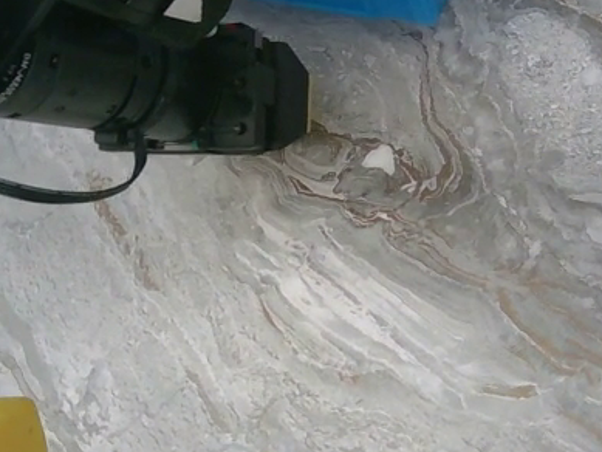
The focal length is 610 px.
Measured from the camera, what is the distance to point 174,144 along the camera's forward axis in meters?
0.32

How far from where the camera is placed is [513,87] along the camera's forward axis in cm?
34.0

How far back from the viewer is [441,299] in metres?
0.31

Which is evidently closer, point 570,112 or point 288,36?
point 570,112

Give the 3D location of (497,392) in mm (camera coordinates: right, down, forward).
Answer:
(93, 79, 285)

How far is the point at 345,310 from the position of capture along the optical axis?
0.33 metres

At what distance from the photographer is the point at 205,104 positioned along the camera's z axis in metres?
0.30

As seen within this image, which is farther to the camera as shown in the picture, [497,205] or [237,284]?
[237,284]

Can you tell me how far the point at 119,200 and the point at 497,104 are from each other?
0.868 ft

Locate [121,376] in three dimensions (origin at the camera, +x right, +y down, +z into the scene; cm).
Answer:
(-10.8, 9.1, 37.8)

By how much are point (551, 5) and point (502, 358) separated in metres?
0.21

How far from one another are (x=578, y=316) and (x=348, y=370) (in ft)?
0.38

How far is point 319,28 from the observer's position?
1.376 ft

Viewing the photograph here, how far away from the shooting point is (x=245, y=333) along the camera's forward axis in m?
0.35

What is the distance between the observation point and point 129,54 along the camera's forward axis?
0.812ft

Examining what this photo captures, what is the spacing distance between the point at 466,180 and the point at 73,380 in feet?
0.89

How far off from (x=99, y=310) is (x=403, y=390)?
0.21 m

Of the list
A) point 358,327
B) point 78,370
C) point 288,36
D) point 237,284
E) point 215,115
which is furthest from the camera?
point 288,36

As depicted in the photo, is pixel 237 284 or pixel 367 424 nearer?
pixel 367 424

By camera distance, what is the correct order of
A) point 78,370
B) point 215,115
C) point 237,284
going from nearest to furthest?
point 215,115
point 237,284
point 78,370

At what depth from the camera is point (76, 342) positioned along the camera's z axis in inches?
15.83

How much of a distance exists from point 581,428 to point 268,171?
0.751 feet

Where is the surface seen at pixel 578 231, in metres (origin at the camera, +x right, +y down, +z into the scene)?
(0.139, 0.003, 0.296)
